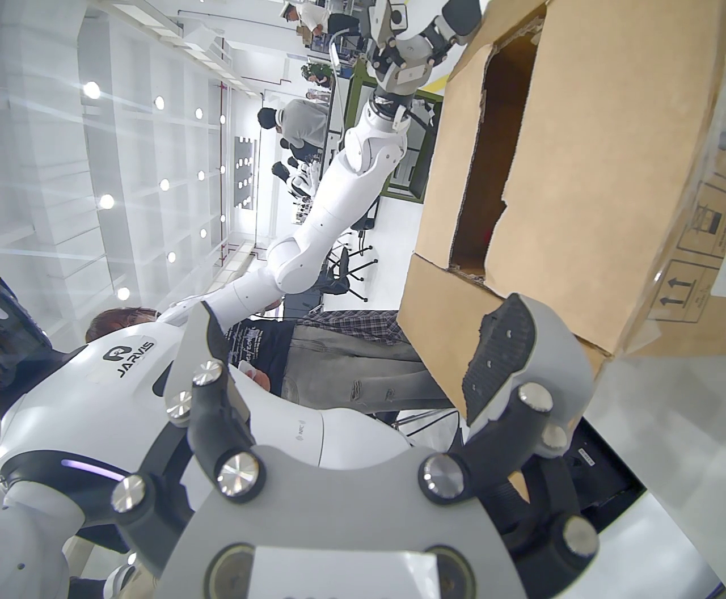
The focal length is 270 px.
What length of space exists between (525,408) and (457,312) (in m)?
0.232

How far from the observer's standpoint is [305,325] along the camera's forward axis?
39.05 inches

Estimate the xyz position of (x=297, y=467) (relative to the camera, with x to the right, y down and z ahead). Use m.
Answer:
(-0.012, 0.040, 0.061)

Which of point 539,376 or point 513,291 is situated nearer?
point 539,376

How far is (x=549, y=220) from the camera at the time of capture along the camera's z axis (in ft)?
0.591

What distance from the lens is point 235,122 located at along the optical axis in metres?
5.904

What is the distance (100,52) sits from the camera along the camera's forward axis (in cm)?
336.3

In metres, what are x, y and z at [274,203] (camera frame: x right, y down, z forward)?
(-1.810, -2.056, 6.310)

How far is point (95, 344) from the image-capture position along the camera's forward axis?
39.9 centimetres

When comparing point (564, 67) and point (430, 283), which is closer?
point (564, 67)

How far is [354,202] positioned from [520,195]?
14.37 inches

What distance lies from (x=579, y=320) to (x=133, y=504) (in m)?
0.216

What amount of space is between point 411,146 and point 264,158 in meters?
5.035

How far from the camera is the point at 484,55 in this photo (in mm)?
264

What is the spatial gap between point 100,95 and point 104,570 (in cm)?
580.0

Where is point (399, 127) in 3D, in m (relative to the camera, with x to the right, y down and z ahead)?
(0.074, -0.255, 0.412)

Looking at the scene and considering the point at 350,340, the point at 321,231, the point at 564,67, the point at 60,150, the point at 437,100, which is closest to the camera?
the point at 564,67

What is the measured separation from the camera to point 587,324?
5.99 inches

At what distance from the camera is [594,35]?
5.76 inches

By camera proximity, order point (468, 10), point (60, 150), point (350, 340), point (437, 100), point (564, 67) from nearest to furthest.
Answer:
point (564, 67) → point (468, 10) → point (350, 340) → point (437, 100) → point (60, 150)

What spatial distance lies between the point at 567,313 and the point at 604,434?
218mm

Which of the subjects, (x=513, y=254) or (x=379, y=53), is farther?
(x=379, y=53)

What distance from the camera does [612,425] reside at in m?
0.261
